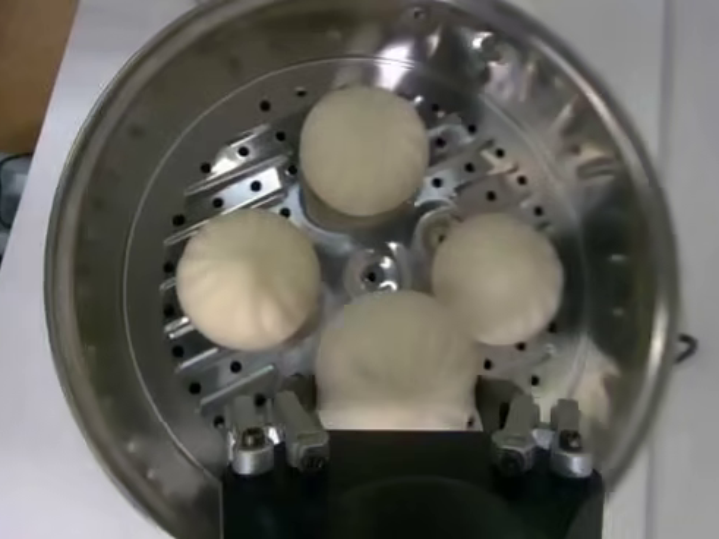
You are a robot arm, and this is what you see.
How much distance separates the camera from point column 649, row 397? 22.7 cm from the camera.
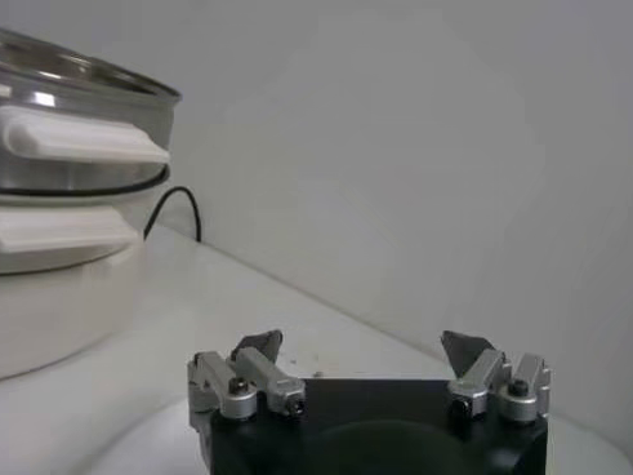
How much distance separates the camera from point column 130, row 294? 39.7 cm from the camera.
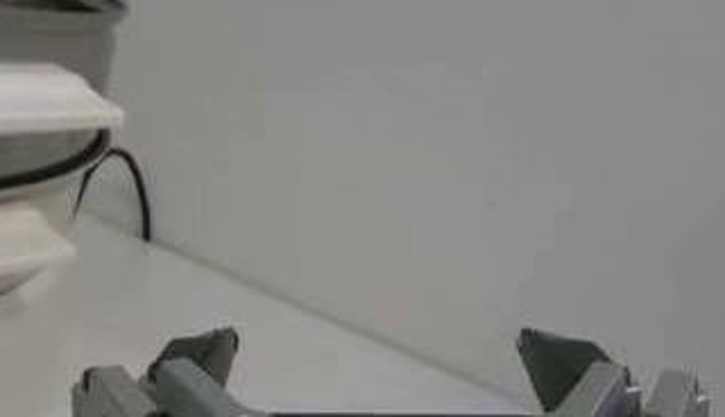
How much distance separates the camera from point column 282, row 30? 57.6 cm from the camera.
